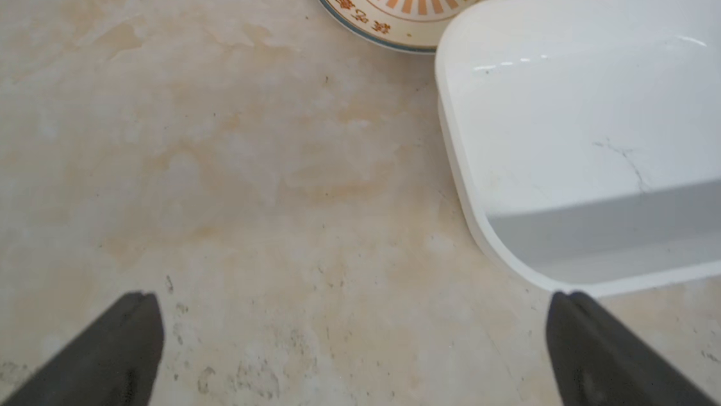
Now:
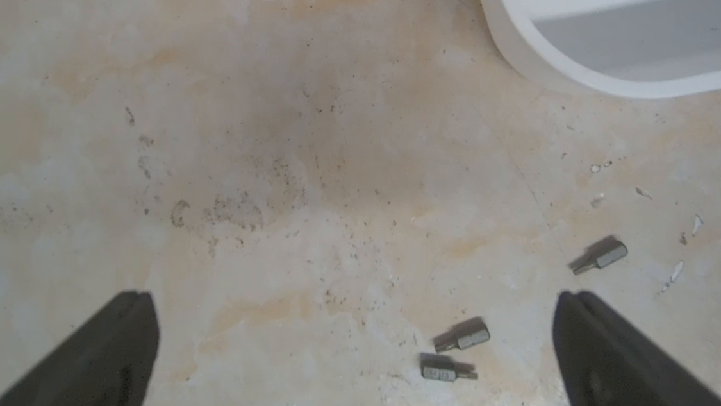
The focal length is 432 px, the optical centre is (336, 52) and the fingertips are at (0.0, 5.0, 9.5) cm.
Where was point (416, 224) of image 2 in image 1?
[411, 395]
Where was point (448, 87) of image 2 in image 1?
[436, 269]
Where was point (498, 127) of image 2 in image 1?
[476, 306]
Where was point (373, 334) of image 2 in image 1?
out of view
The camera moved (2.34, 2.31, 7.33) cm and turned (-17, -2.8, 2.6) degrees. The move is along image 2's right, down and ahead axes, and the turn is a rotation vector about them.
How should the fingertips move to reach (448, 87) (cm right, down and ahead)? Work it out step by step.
Match in image 1: (436, 269)
Lens distortion: small, but non-square pixels can throw off triangulation
Depth ~ 21.3 cm
Right of the camera = (x - centre x) * depth / focal length = (448 - 336) * 21.3 / 432 = 5.5 cm
Down from the camera = (y - centre y) * depth / focal length = (87 - 52) * 21.3 / 432 = 1.7 cm
From the fingertips = (right, down, depth) - fingertips = (5.5, 1.7, 21.3) - (0.0, 5.0, 9.5) = (5.5, -3.3, 11.8) cm
Between the fingers? no
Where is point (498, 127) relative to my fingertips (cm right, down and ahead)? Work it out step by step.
Match in image 1: (476, 306)
Lens distortion: small, but non-square pixels can throw off triangulation
Depth ~ 20.7 cm
Right of the camera ~ 7.8 cm
Down from the camera ~ 3.3 cm
From the fingertips = (right, down, depth) - fingertips = (7.8, 3.3, 20.7) - (0.0, 5.0, 9.5) = (7.8, -1.7, 11.2) cm
Between the fingers? no
